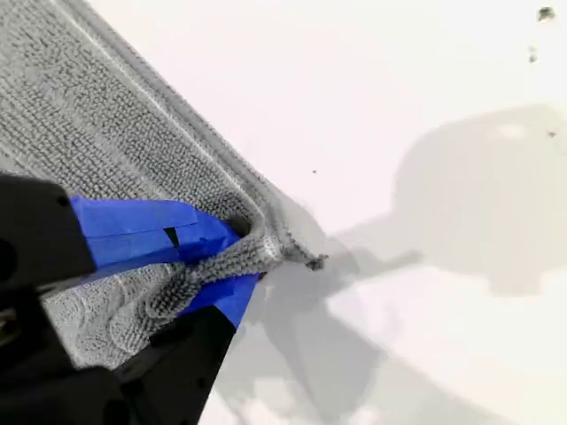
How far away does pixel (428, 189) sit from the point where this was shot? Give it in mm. approx. 136 millimeters
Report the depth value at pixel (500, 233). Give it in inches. approx. 5.3 inches
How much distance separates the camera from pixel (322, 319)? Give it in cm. approx. 16.5 centimeters
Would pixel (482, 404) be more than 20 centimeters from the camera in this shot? no
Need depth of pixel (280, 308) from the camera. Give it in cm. approx. 16.8 centimeters
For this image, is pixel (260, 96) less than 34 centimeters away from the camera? yes
